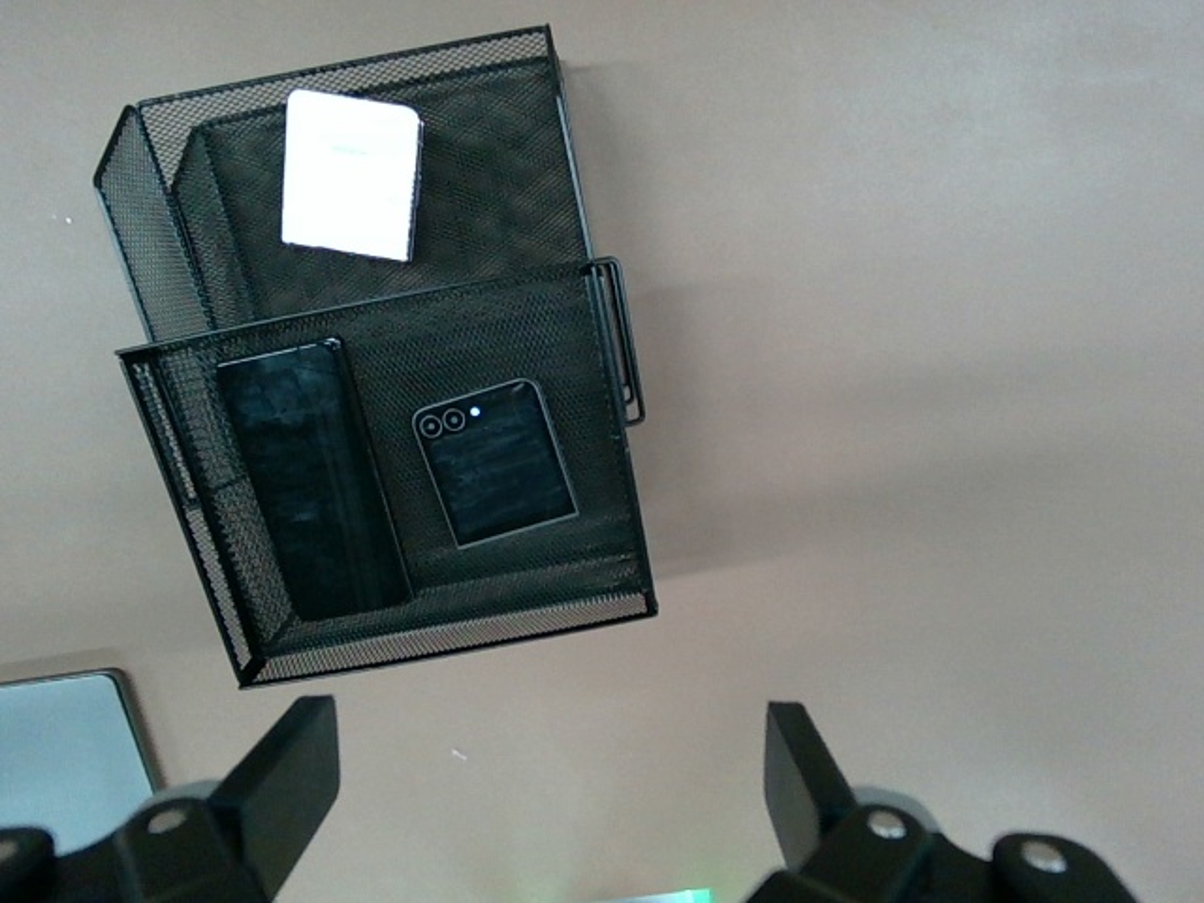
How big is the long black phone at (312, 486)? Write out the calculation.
Actual size ≈ 15.3 cm
Endpoints: (275, 352), (348, 613)
Size in the image = sqrt((348 - 275)^2 + (613 - 352)^2) = 271 px
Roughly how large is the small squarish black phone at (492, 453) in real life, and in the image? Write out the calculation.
Actual size ≈ 7.9 cm
Endpoints: (474, 394), (515, 529)
Size in the image = sqrt((515 - 474)^2 + (529 - 394)^2) = 141 px
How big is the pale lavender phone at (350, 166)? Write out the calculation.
Actual size ≈ 8.4 cm
Endpoints: (343, 250), (356, 98)
Size in the image = sqrt((356 - 343)^2 + (250 - 98)^2) = 153 px
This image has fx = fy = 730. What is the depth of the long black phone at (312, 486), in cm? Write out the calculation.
Depth = focal length * actual size / size in the image = 730 * 15.3 / 271 = 41.2 cm
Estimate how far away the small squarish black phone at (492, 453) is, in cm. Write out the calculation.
Depth = focal length * actual size / size in the image = 730 * 7.9 / 141 = 40.9 cm
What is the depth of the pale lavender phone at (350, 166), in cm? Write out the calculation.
Depth = focal length * actual size / size in the image = 730 * 8.4 / 153 = 40.1 cm
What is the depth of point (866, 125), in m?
0.492
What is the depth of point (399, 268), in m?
0.505
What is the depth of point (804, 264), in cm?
51.4
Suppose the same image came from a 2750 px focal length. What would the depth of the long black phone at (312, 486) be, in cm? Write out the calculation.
Depth = focal length * actual size / size in the image = 2750 * 15.3 / 271 = 155.3 cm
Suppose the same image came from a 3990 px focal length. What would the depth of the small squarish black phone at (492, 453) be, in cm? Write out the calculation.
Depth = focal length * actual size / size in the image = 3990 * 7.9 / 141 = 223.6 cm
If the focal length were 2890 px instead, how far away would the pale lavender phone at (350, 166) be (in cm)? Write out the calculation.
Depth = focal length * actual size / size in the image = 2890 * 8.4 / 153 = 158.7 cm
